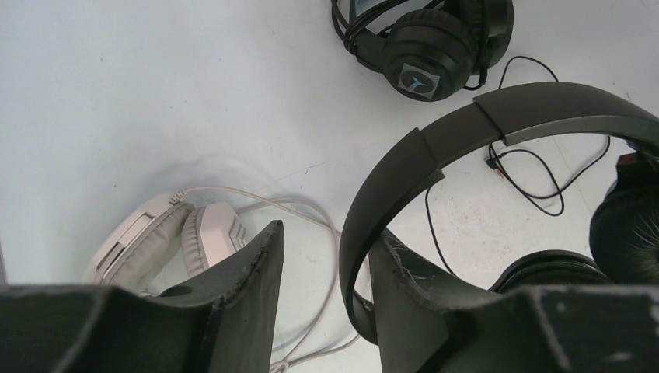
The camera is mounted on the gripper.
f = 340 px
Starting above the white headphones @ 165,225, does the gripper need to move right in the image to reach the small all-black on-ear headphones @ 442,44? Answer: yes
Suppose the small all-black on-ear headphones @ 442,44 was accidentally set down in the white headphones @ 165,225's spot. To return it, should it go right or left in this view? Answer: right
